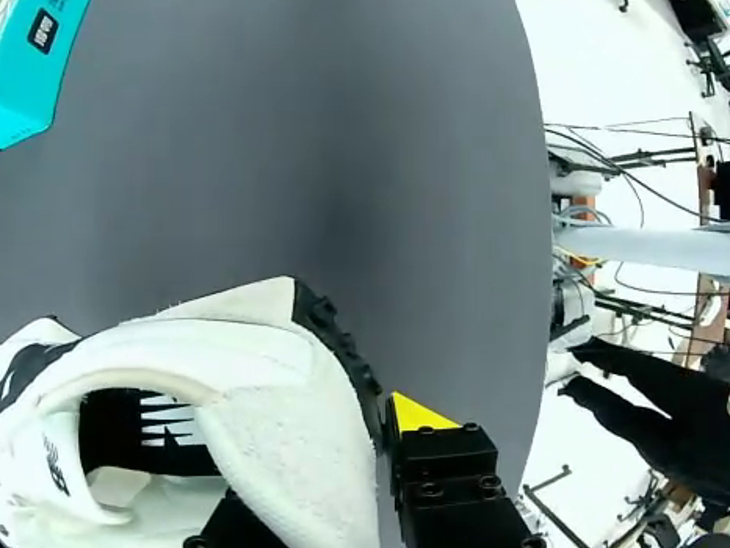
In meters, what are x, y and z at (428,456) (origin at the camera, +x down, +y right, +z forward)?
(0.047, 0.016, 0.076)

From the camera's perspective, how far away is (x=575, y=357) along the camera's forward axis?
1.306 meters

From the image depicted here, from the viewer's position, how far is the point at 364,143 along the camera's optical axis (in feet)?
1.143

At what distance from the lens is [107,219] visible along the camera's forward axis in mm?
298

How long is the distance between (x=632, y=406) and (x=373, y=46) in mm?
1494

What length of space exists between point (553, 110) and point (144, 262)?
5.360 ft

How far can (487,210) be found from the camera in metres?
0.387

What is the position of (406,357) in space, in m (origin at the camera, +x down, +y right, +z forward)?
(0.101, 0.050, 0.389)

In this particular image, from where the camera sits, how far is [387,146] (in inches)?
13.92

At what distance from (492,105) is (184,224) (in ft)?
1.330

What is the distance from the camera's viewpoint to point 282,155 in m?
0.333

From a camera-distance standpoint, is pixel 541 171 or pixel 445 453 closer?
pixel 445 453

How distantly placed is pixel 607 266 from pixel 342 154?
1689mm

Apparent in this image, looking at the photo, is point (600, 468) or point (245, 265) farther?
point (600, 468)

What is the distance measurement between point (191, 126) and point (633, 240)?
89.9cm

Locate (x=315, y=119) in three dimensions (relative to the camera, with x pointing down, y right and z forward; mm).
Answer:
(-170, -55, 335)

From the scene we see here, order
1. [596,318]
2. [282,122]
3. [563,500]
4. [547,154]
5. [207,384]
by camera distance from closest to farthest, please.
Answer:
[207,384] < [282,122] < [547,154] < [596,318] < [563,500]

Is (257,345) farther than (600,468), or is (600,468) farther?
(600,468)

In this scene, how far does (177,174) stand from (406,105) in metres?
0.273

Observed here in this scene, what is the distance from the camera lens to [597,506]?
1.791m

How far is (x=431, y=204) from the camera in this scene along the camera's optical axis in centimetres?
37.2

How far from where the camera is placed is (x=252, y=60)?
311 millimetres

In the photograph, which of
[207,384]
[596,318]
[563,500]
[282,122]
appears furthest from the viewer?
[563,500]
